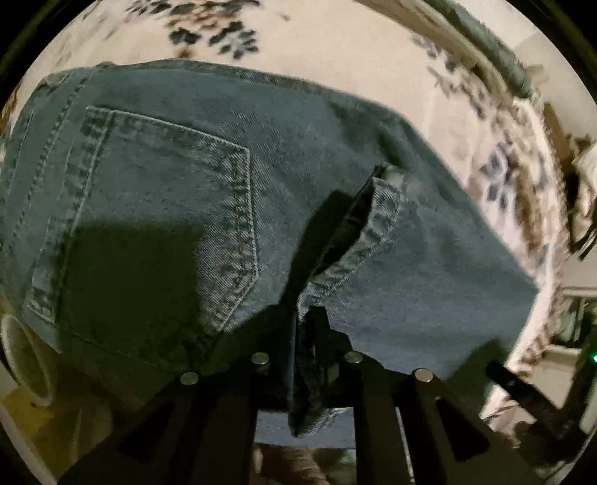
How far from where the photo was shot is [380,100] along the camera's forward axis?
14.1 centimetres

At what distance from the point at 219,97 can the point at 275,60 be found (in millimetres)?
55

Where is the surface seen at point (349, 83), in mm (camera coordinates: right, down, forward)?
(37, -131, 135)

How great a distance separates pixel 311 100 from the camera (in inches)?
4.97

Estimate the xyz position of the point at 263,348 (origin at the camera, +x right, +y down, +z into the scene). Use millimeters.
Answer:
(-15, 38, 88)

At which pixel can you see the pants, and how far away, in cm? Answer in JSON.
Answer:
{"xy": [194, 194], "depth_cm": 11.0}

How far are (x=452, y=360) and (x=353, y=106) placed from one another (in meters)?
0.224

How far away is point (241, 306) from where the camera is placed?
116 millimetres

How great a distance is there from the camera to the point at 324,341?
0.303 ft

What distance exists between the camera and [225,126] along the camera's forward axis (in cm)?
11.3

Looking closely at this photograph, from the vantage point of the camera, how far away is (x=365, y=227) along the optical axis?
0.116m

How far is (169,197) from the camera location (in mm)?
106

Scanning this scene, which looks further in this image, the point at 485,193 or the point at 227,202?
the point at 485,193

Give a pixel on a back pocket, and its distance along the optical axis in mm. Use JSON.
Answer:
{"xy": [149, 209], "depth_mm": 103}

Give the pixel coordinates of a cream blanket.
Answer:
[336,41]

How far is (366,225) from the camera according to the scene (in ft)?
0.377

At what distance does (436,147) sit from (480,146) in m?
0.092

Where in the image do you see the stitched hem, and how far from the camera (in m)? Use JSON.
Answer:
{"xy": [373, 224], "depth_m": 0.115}

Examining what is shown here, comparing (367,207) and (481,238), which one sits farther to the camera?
(481,238)

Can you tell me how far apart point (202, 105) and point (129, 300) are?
12.3cm
